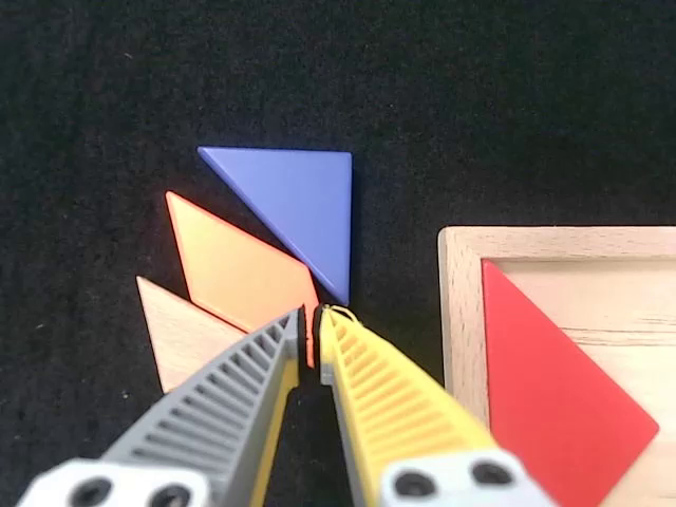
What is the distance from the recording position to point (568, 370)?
138 millimetres

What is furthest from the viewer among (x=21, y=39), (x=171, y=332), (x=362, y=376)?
(x=21, y=39)

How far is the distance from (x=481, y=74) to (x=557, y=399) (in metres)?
0.107

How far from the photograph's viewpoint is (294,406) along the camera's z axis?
0.142 metres

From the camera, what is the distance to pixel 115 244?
0.148 metres

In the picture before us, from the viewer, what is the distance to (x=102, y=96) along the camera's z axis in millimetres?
158

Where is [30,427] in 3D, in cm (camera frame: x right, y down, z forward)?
(-8.5, 5.1, 13.7)

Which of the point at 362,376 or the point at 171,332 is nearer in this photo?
the point at 362,376

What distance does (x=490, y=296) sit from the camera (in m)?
0.141

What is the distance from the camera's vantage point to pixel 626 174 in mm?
160

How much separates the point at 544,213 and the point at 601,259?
22mm

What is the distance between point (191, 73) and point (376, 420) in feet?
0.418

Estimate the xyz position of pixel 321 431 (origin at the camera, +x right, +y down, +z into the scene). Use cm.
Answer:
(-0.1, 5.4, 14.0)

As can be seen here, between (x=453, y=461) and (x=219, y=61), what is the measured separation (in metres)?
0.141

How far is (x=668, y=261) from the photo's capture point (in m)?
0.152

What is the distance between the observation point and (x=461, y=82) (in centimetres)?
16.4

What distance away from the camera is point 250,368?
0.338 ft

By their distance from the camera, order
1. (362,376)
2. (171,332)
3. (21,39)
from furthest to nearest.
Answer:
(21,39)
(171,332)
(362,376)

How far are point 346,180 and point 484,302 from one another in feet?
0.179

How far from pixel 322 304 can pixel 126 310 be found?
0.194ft

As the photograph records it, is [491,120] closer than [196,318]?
No

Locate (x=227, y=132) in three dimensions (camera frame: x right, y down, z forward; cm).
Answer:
(-3.2, -3.7, 15.7)
